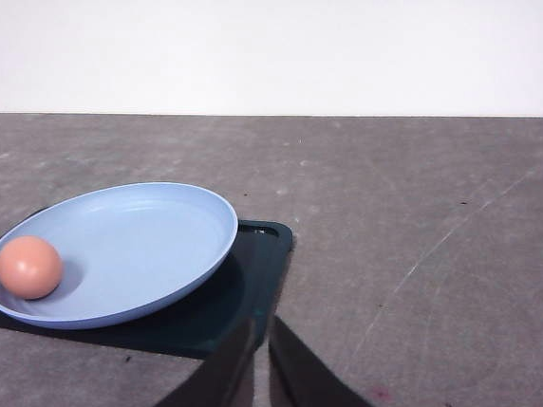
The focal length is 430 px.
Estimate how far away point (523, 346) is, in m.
0.28
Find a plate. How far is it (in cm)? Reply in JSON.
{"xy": [136, 246], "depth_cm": 37.9}
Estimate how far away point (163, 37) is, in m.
0.69
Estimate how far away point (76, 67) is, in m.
0.74
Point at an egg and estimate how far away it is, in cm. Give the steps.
Location: (28, 263)
Edge pixels: (6, 244), (53, 291)
Size in pixels = sqrt((53 - 6)^2 + (291 - 244)^2) = 66 px
True size ≈ 5.0 cm
Depth = focal length * true size / size in pixels = 430 * 5.0 / 66 = 32.6 cm
